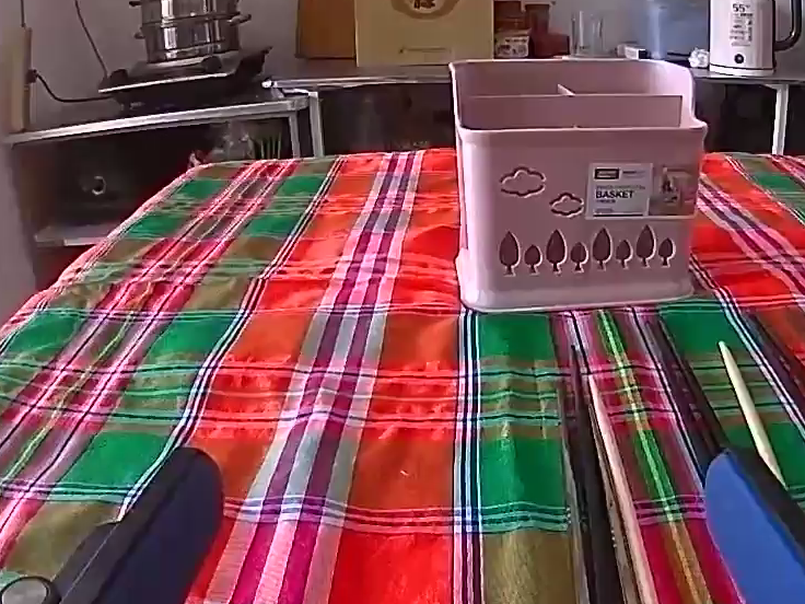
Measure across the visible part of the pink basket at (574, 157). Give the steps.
Physical size: about 14.0 cm
Edge pixels: (461, 186), (698, 182)
Apparent size = sqrt((698 - 461)^2 + (186 - 182)^2) = 237 px
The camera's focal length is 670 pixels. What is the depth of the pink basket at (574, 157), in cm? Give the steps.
Distance = focal length * physical size / apparent size = 670 * 14.0 / 237 = 39.6 cm
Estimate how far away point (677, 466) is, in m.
0.26
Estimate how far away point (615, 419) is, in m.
0.30
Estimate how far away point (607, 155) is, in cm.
36.9
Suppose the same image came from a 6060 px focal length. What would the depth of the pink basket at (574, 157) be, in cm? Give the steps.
Distance = focal length * physical size / apparent size = 6060 * 14.0 / 237 = 358.0 cm
